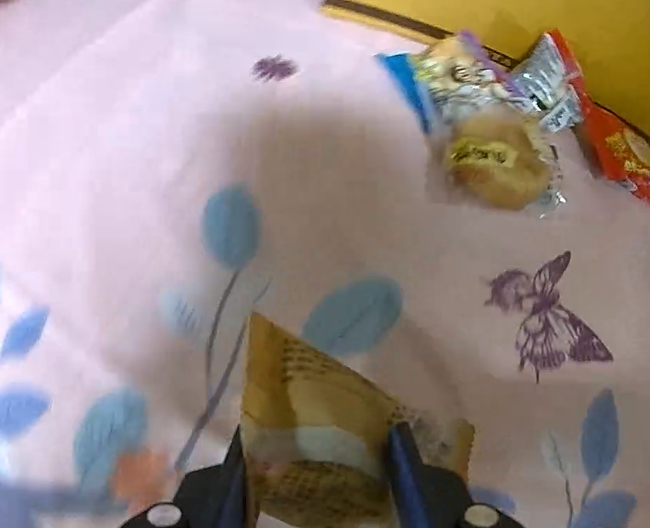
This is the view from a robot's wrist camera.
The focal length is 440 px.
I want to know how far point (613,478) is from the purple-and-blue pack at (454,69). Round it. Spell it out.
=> ten inches
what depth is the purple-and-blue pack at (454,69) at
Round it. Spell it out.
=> ten inches
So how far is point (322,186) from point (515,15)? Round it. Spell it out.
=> eight inches
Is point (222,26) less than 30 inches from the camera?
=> yes
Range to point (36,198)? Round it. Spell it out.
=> eight inches
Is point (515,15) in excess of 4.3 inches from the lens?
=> yes
